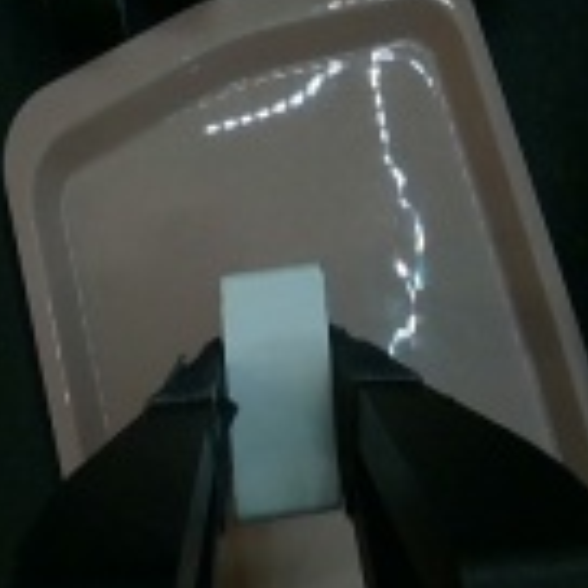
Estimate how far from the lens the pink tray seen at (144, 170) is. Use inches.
8.8
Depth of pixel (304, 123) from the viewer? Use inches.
9.1
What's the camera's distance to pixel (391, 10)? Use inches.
9.1
